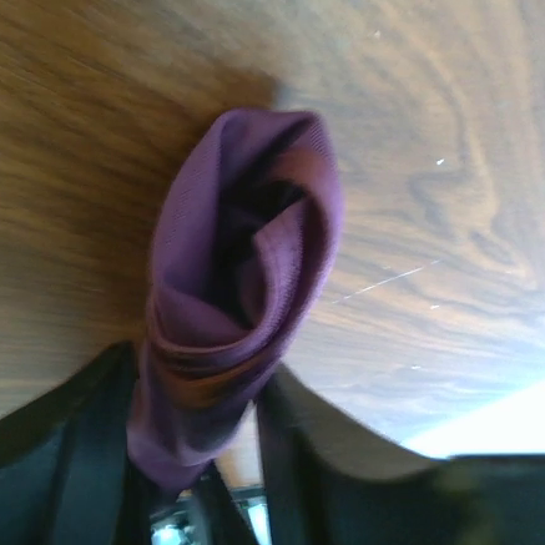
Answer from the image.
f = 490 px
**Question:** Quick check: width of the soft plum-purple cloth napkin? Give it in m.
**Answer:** Around 0.033 metres

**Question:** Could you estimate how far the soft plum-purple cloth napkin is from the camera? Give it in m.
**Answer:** Around 0.105 metres

